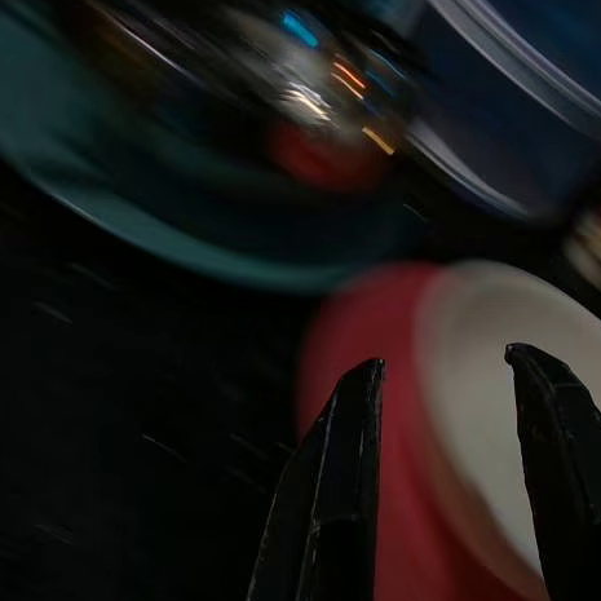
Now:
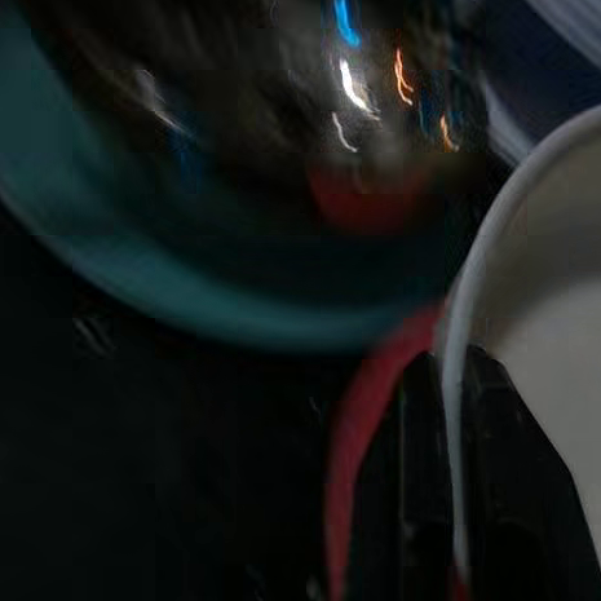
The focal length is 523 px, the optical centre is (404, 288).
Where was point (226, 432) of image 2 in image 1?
[180, 360]
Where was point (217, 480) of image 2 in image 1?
[173, 400]
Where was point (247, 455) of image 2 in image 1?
[201, 381]
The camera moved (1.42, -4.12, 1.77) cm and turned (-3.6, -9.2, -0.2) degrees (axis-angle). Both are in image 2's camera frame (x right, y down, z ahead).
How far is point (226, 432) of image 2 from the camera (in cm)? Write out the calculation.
In image 1: (180, 360)
Lens distortion: small
Corrected for the turn = (180, 360) rotated by (3.6, 9.2, 0.2) degrees = (275, 323)
Parallax in y = 323 - 432 = -109 px
Pixels from centre = 323 - 288 = 35 px
Depth = (focal length · move down - pixels from centre · move ahead) / parallax = (523 · (-4.12) - 35 · 1.77) / (-109) = (-2154.76 - 61.95) / (-109) = -2216.71 / (-109) = 20.3 cm
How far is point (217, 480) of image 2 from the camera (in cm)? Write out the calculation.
In image 1: (173, 400)
Lens distortion: small
Corrected for the turn = (173, 400) rotated by (3.6, 9.2, 0.2) degrees = (269, 360)
Parallax in y = 360 - 480 = -120 px
Pixels from centre = 360 - 288 = 72 px
Depth = (focal length · move down - pixels from centre · move ahead) / parallax = (523 · (-4.12) - 72 · 1.77) / (-120) = (-2154.76 - 127.44) / (-120) = -2282.2 / (-120) = 19.0 cm
